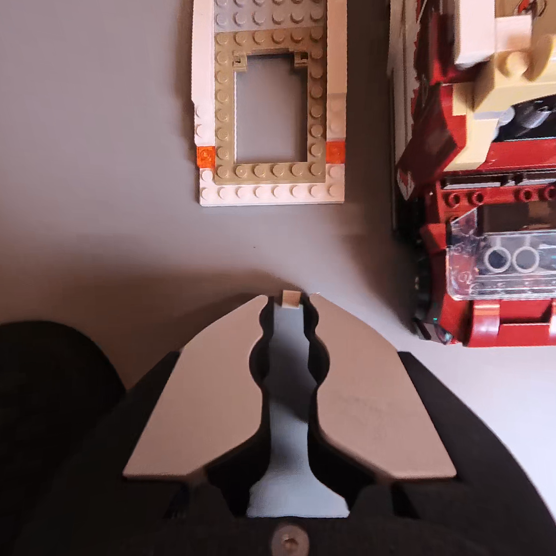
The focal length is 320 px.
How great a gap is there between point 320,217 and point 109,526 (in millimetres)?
129

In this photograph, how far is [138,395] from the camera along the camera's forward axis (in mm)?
79

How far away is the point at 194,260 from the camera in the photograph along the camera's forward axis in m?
0.154

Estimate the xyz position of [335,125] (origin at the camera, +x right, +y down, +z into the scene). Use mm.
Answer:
(25, -61, 142)

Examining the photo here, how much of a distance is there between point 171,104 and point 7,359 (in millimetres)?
134

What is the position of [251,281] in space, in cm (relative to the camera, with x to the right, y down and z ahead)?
(-1.2, 0.3, 15.0)

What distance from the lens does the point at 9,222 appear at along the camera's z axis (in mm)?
166

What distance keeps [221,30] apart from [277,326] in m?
0.131

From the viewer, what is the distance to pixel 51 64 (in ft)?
0.560

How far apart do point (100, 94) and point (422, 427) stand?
7.53 inches

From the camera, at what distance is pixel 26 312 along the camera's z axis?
16.1cm

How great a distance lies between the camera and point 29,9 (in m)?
0.174

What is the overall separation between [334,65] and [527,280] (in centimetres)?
11.2

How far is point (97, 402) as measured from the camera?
138mm

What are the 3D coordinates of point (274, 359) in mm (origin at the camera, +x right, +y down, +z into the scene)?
(-1, 39, 145)

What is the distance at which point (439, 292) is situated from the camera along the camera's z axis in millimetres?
108

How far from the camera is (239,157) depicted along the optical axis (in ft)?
0.511
